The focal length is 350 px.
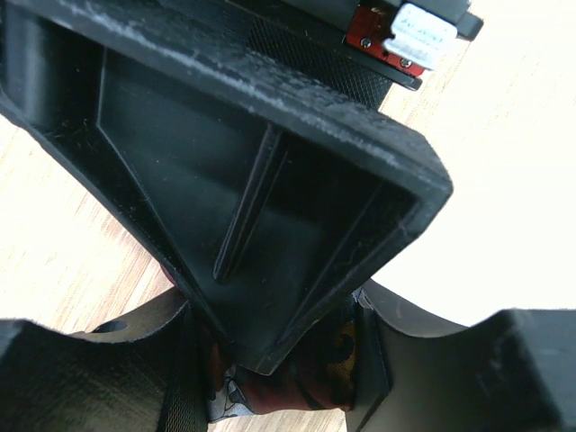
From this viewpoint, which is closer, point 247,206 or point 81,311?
point 247,206

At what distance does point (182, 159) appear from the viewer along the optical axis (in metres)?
0.07

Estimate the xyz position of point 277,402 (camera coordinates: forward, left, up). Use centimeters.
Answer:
(11.3, 0.4, -5.9)

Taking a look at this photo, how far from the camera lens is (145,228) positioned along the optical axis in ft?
0.24

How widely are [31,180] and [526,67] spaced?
229mm

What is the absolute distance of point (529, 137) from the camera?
0.15 m

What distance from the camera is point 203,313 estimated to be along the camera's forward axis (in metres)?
0.09

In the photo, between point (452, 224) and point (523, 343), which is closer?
point (523, 343)

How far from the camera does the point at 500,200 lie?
148 mm

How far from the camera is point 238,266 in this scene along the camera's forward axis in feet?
0.26

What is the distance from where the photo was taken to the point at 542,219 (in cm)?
14.6

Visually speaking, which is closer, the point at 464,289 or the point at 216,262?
the point at 216,262

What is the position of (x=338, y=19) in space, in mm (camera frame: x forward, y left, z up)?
(74, -11, 42)

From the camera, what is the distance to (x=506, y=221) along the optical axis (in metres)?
0.15

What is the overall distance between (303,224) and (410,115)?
108 mm

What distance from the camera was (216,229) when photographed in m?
0.07

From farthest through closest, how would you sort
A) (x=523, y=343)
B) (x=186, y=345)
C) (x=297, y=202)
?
(x=186, y=345), (x=297, y=202), (x=523, y=343)

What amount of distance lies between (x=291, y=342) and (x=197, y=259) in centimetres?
3.1

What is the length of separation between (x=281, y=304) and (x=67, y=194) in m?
0.13

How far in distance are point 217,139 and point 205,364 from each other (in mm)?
72

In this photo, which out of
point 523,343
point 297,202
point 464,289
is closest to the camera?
point 523,343

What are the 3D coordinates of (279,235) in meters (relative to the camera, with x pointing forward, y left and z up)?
(0.072, 0.002, -0.004)
